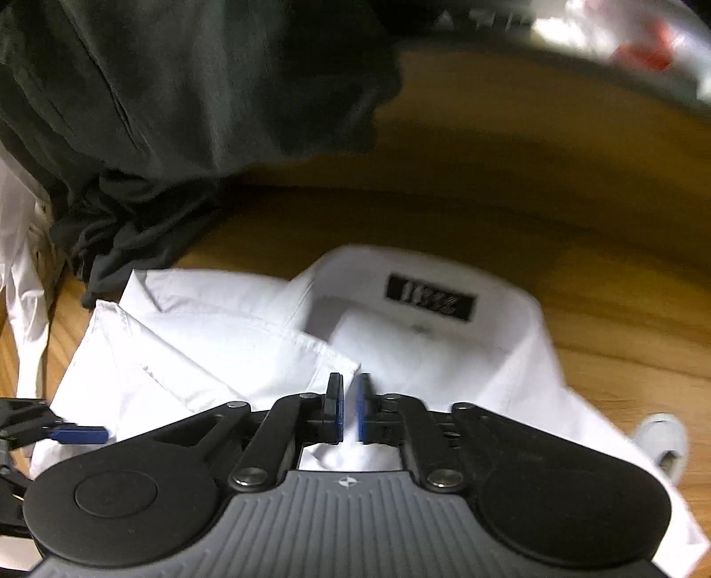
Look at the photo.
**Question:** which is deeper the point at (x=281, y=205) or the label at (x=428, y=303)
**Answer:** the point at (x=281, y=205)

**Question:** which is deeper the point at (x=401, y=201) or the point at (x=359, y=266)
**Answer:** the point at (x=401, y=201)

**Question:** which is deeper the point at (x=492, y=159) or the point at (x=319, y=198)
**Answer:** the point at (x=319, y=198)

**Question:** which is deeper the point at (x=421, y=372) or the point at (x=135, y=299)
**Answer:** the point at (x=135, y=299)

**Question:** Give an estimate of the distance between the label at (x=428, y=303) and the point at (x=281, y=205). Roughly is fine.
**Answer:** approximately 6 in

